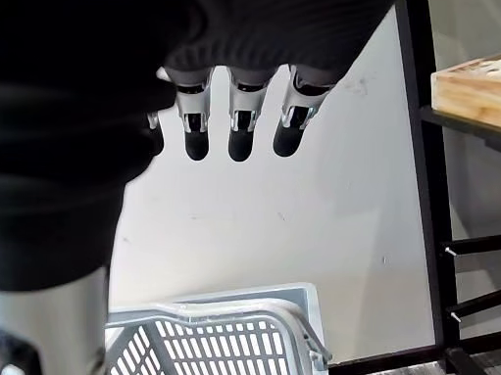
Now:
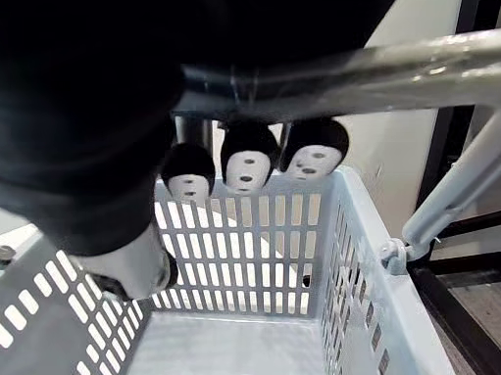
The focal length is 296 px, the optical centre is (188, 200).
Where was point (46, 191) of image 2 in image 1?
on the gripper
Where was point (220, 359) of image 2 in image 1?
out of view
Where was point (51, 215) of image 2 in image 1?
on the gripper
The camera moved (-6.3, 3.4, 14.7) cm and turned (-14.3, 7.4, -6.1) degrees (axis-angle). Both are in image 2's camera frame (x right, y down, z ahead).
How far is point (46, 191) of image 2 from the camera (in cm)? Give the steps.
Match in image 1: it moves with the camera, so can't triangulate
Estimated depth ≈ 6.0 cm
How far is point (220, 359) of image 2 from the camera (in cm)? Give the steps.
Match in image 1: out of view, so can't triangulate
Estimated depth ≈ 29.4 cm
